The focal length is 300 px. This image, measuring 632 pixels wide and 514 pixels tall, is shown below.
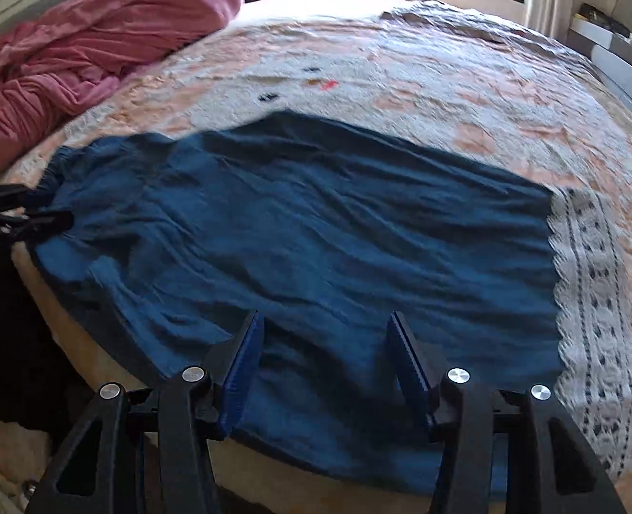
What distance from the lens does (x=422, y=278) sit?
14.7 centimetres

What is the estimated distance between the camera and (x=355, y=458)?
99 mm

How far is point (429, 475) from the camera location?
0.09m

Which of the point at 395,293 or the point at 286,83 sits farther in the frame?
the point at 286,83

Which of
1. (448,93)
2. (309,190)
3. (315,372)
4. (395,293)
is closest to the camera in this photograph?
(315,372)

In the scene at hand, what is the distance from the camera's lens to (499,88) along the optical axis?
31.7 centimetres

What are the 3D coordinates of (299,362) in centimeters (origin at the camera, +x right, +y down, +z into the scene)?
(-0.7, 4.6, 12.3)

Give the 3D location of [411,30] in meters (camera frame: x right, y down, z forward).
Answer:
(0.236, -0.567, 0.548)

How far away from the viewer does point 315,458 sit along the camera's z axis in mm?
100

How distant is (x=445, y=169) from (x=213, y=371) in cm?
18.7

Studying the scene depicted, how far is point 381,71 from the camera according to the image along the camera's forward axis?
352 millimetres

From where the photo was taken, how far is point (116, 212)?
0.19m

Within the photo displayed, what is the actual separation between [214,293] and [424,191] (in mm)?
141

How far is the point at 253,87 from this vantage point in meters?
0.35

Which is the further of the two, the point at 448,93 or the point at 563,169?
the point at 448,93

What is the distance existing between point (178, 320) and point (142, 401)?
0.221ft

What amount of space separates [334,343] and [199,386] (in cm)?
6.9

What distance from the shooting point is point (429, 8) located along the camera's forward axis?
0.82 m

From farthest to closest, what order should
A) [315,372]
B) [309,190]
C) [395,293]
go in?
[309,190], [395,293], [315,372]

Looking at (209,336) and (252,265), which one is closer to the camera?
(209,336)

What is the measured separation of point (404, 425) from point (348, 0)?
1728 millimetres

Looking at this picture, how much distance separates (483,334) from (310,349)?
3.29 inches

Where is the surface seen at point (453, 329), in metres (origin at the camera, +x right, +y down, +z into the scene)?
(0.065, 0.035, 0.127)
